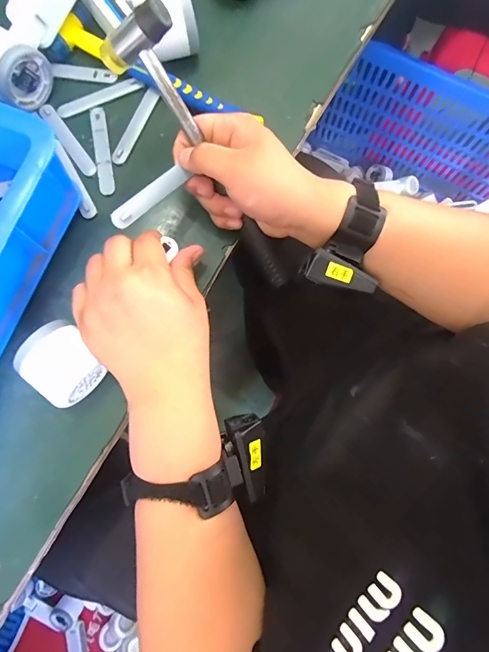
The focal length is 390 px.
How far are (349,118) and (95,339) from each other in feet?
3.379

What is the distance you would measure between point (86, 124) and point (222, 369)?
773 mm

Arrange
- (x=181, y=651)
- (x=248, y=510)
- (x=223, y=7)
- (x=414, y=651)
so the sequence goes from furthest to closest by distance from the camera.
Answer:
(x=223, y=7) > (x=248, y=510) > (x=181, y=651) > (x=414, y=651)

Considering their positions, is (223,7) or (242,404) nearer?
(223,7)

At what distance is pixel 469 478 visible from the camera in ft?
0.751

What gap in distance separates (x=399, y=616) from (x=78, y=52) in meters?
0.548

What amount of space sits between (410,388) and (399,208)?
0.506 ft

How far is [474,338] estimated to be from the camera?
29.0cm

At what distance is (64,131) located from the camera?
39.9cm

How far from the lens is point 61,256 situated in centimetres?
38.8

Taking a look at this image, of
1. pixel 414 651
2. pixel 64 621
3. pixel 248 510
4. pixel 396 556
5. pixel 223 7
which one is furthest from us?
pixel 64 621

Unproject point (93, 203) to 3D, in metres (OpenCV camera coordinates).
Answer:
(-0.150, -0.123, 0.389)

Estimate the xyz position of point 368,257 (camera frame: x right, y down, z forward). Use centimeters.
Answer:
(11.5, -6.3, 35.9)

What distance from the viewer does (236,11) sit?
1.441 ft

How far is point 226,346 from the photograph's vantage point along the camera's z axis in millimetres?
1107

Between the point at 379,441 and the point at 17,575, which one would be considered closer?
the point at 379,441

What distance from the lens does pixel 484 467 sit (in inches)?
8.95

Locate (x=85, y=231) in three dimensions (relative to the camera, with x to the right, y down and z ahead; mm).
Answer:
(-159, -94, 389)

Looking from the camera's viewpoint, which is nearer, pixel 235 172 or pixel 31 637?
pixel 235 172

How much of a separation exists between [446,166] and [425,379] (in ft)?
3.057

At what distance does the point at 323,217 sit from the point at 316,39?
0.390m

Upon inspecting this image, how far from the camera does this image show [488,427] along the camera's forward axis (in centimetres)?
24.1

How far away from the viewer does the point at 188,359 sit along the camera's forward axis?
293mm
